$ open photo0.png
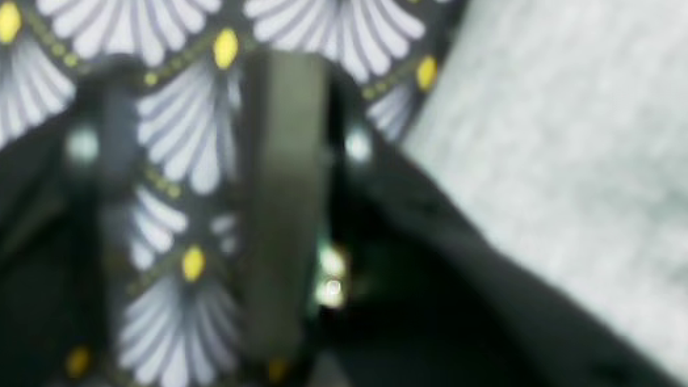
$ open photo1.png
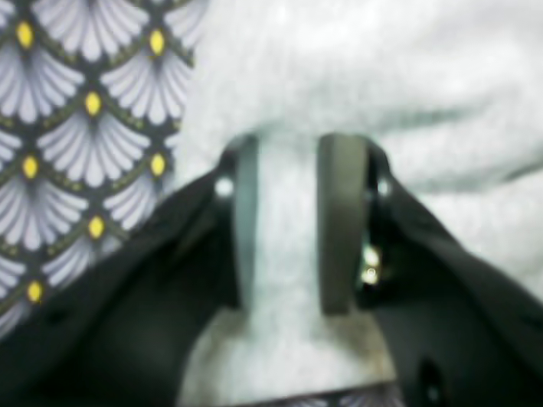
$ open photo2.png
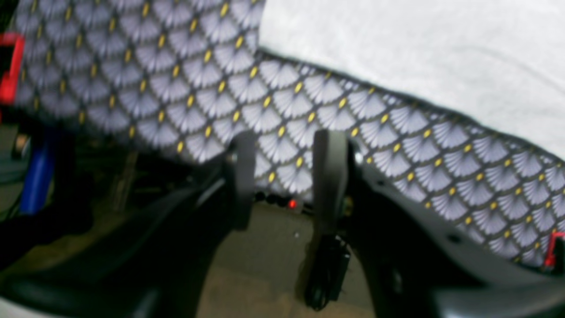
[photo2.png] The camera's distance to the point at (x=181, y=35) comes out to nineteen centimetres.
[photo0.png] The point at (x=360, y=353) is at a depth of ten centimetres.
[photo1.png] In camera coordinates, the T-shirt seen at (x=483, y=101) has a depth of twelve centimetres.
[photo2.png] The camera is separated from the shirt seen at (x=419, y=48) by twenty centimetres.
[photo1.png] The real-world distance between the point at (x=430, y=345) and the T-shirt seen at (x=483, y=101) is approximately eight centimetres.
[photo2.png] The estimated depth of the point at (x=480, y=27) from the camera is twenty centimetres.
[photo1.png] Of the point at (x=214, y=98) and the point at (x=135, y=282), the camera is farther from the point at (x=214, y=98).
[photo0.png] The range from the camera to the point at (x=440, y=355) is eight centimetres.
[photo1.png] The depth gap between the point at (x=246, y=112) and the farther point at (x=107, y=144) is two centimetres.
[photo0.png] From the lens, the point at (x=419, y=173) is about nine centimetres away.
